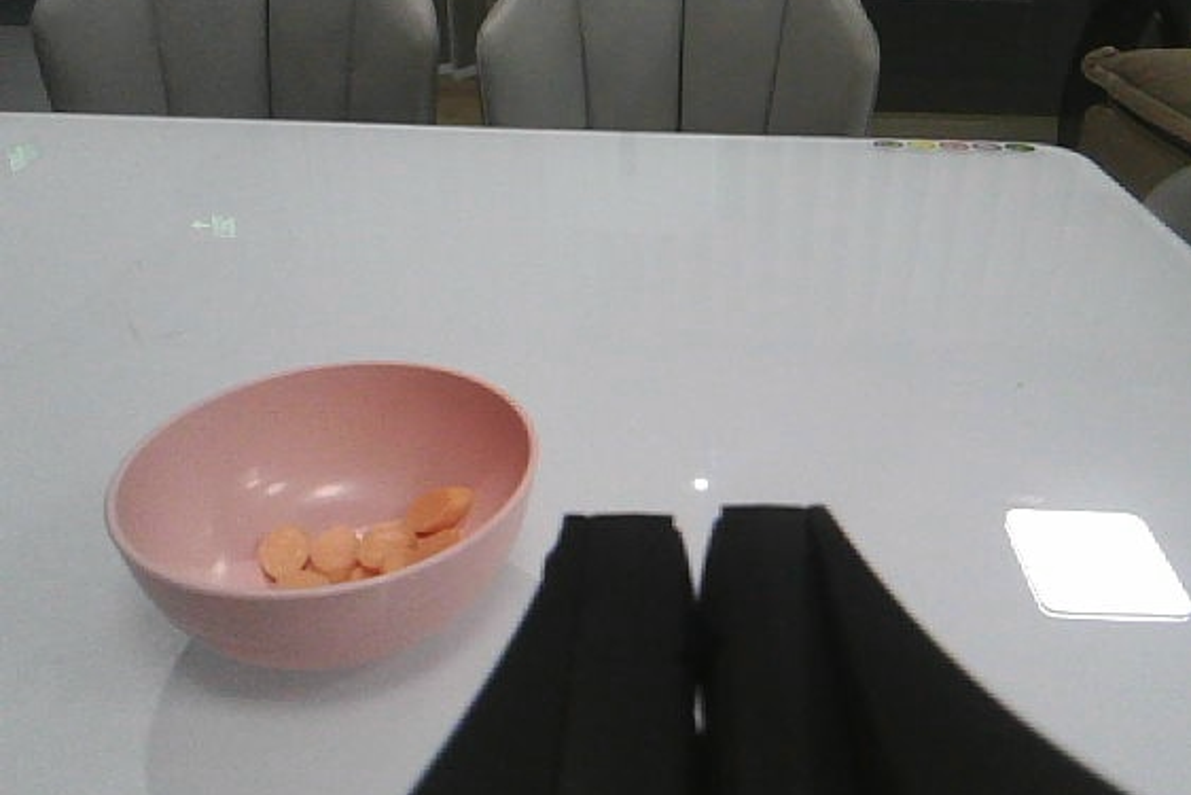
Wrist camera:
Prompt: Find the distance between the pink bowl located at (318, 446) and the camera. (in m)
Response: about 0.400 metres

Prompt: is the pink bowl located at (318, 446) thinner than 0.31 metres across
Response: yes

